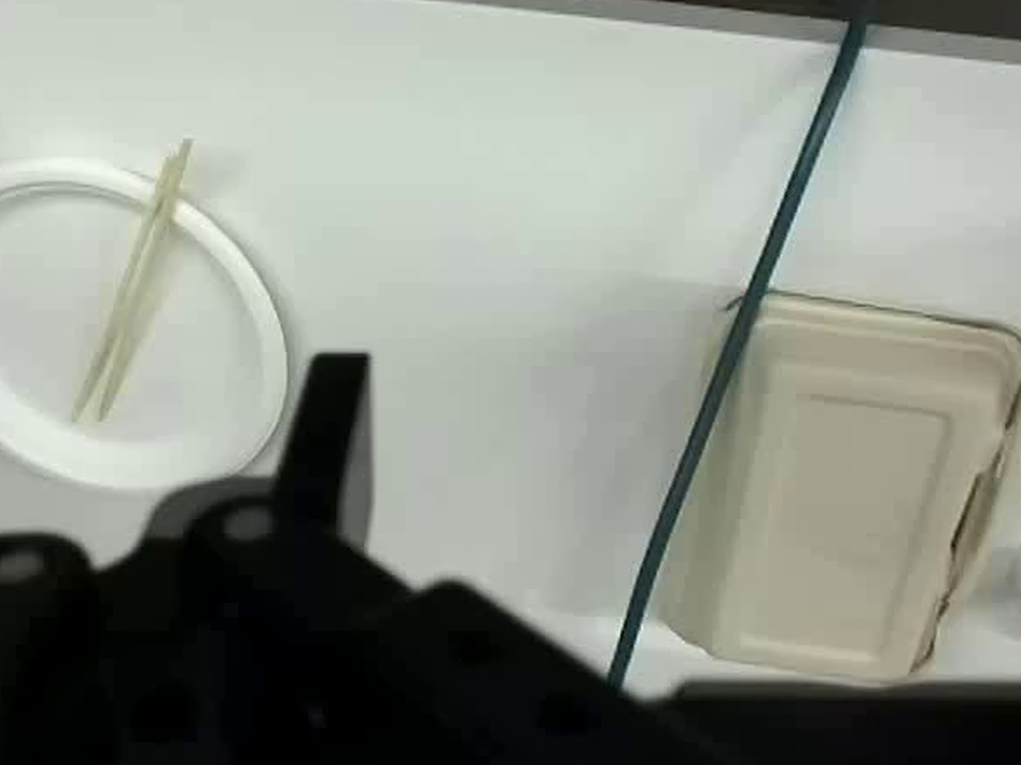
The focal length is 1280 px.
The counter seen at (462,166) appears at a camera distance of 657 mm.
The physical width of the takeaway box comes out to 146 mm.
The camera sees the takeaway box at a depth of 623 mm.
